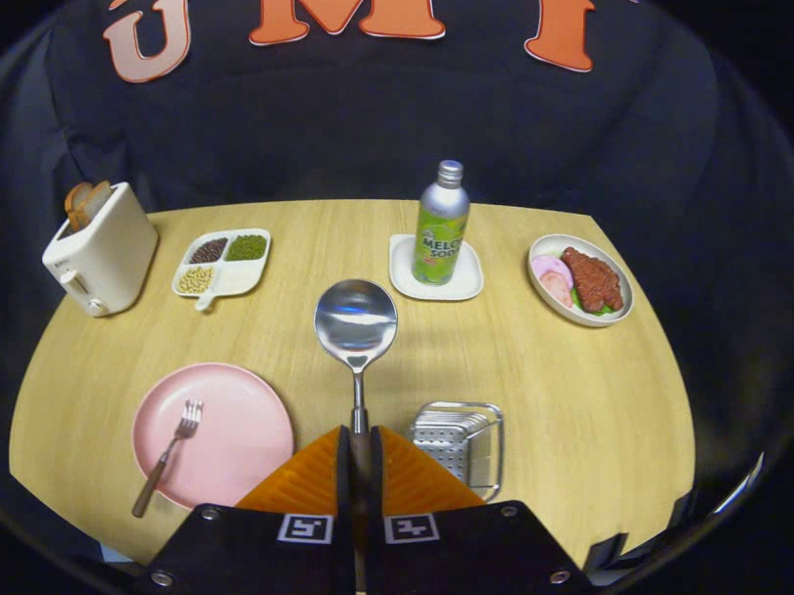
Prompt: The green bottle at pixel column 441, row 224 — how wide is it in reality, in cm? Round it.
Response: Approximately 6 cm

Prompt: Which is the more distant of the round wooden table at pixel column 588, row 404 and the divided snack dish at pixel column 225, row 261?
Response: The divided snack dish

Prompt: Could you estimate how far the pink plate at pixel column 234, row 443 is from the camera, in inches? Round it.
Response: Approximately 12 in

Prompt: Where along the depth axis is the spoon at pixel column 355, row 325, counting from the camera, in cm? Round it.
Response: Approximately 15 cm

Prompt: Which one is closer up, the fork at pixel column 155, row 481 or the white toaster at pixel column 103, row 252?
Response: The fork

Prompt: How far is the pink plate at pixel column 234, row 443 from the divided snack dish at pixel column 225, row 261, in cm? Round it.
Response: Approximately 33 cm

